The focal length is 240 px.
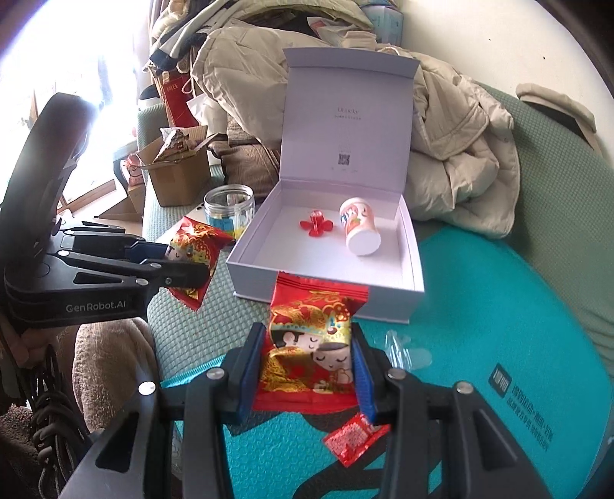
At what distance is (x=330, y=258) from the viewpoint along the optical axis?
33.9 cm

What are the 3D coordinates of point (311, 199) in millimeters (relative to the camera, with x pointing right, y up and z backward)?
(12, 119, -420)

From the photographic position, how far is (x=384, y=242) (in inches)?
14.35

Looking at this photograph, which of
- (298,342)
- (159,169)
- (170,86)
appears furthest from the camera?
(170,86)

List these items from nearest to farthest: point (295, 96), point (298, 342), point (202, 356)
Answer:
1. point (298, 342)
2. point (202, 356)
3. point (295, 96)

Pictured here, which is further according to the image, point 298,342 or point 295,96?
point 295,96

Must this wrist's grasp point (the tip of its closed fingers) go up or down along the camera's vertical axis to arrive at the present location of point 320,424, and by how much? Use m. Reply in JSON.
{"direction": "down", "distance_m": 0.117}

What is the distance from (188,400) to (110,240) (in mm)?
139

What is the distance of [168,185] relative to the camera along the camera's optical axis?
16.08 inches

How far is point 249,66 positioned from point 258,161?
200 mm

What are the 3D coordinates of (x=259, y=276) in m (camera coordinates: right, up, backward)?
(-0.050, -0.014, -0.258)

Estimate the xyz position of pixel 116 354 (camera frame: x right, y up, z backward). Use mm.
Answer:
(-213, -101, -187)

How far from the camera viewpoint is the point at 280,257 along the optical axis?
0.34 meters

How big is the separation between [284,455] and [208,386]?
6.56 inches

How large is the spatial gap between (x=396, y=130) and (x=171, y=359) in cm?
47.2

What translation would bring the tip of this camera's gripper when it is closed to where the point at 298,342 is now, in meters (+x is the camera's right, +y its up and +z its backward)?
(-0.004, 0.002, 0.027)

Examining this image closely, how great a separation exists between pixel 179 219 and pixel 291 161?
245 millimetres

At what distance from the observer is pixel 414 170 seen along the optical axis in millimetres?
363

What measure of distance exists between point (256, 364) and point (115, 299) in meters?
0.07

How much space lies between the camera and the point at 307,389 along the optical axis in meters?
0.09

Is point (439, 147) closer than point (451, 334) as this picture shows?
No

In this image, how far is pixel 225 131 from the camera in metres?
0.51

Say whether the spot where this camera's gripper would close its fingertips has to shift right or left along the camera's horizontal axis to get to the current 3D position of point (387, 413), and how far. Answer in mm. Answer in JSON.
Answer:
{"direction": "right", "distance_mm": 25}

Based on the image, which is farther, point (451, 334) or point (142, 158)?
point (142, 158)

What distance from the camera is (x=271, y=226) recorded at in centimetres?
39.1

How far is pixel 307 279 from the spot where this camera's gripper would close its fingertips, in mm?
28

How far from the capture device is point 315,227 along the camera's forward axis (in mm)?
373
